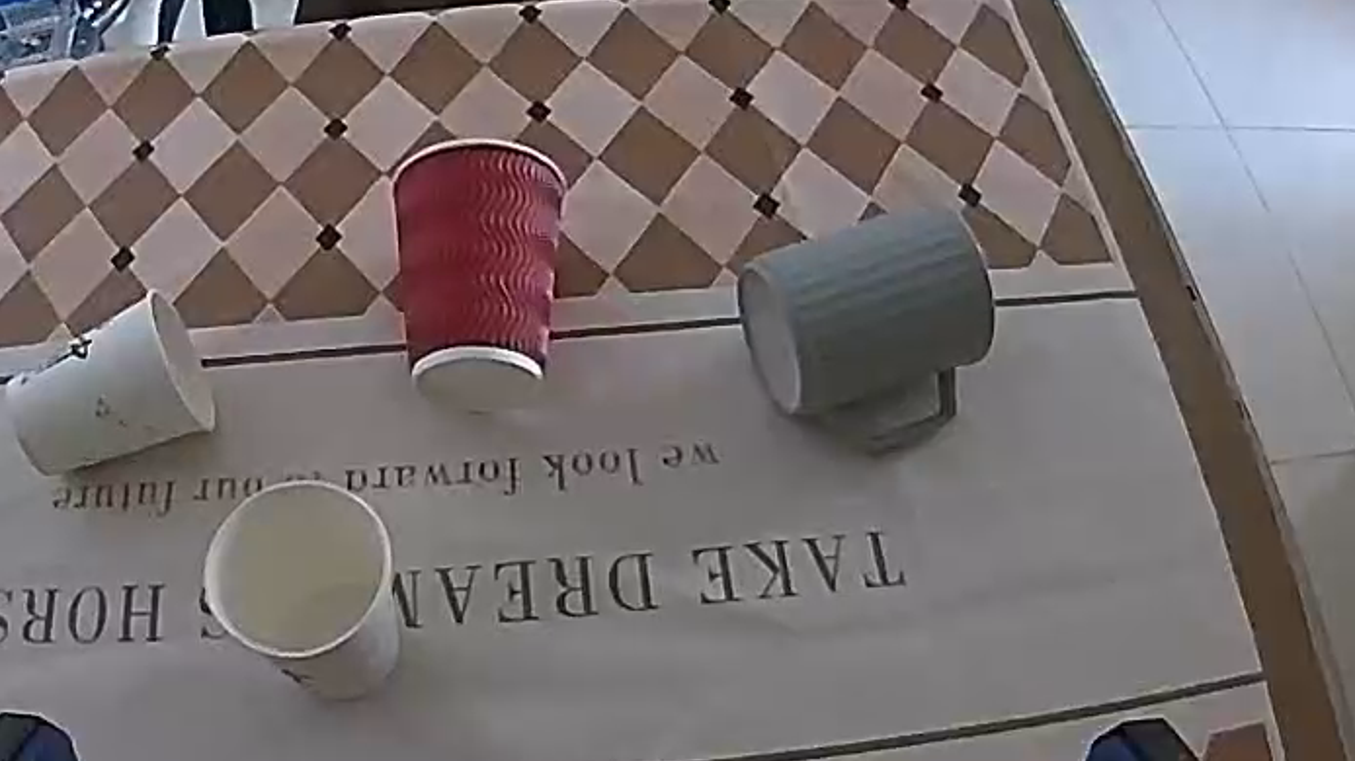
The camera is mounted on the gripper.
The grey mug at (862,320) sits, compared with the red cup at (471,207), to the right in the photo.
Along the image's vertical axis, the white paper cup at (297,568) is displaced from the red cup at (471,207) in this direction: down.
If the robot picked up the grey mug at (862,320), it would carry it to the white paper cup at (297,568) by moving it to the left in the frame.
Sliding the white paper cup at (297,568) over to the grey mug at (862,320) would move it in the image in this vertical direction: up.
